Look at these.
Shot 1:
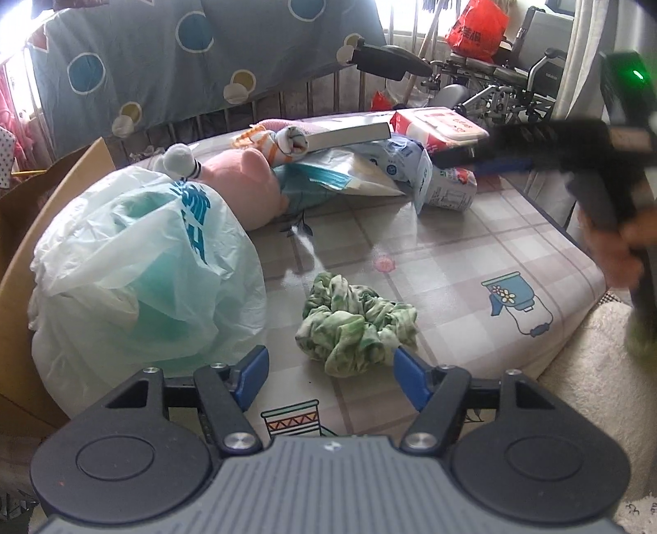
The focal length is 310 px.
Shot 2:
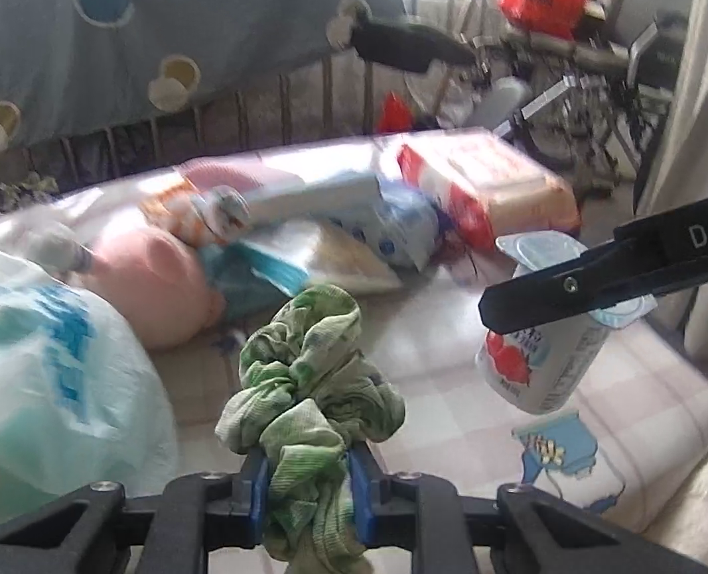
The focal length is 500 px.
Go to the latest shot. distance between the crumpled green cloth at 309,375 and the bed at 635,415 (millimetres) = 250
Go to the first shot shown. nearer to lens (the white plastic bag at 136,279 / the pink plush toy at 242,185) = white plastic bag
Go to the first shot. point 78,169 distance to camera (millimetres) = 255
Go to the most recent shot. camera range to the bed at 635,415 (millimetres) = 281
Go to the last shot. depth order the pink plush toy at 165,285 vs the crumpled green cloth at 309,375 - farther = pink plush toy
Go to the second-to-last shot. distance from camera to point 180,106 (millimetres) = 1156
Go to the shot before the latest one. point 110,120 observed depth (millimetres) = 1043
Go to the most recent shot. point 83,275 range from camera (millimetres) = 253
